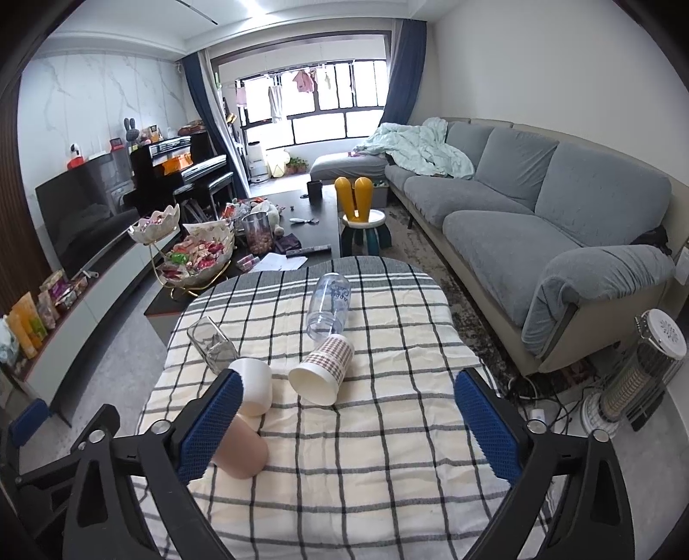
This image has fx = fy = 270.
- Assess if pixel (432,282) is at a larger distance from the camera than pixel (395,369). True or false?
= True
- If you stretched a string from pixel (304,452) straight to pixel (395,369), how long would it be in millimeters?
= 185
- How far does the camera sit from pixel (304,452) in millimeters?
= 300
